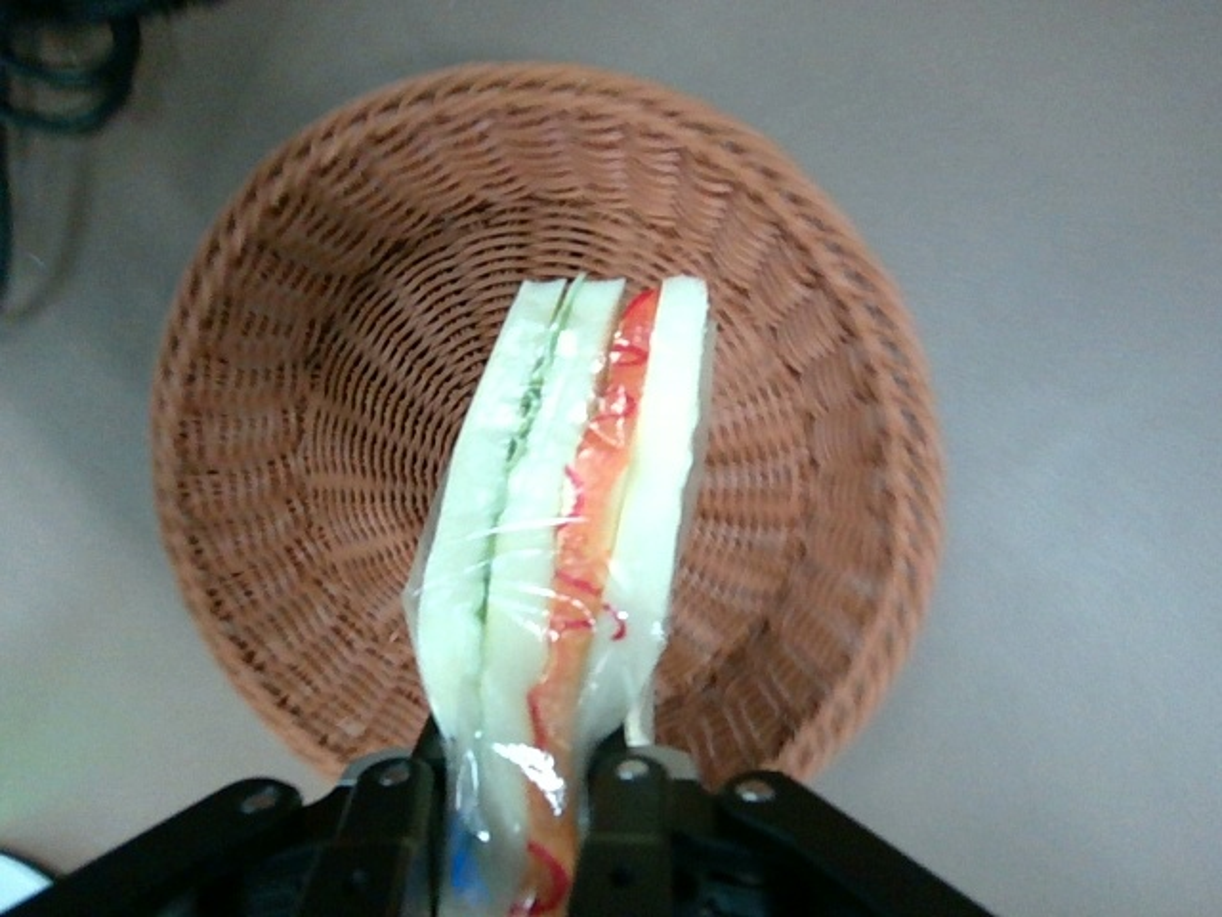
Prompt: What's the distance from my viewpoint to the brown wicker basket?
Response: 30.8 centimetres

